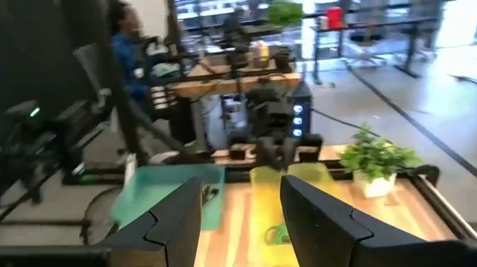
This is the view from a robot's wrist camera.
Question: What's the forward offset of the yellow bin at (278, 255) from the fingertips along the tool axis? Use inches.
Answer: 12

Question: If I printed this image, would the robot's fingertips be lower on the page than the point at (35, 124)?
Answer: yes

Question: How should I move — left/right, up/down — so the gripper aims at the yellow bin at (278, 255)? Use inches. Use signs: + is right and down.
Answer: [4, 12]

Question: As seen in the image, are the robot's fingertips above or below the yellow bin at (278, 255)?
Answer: above

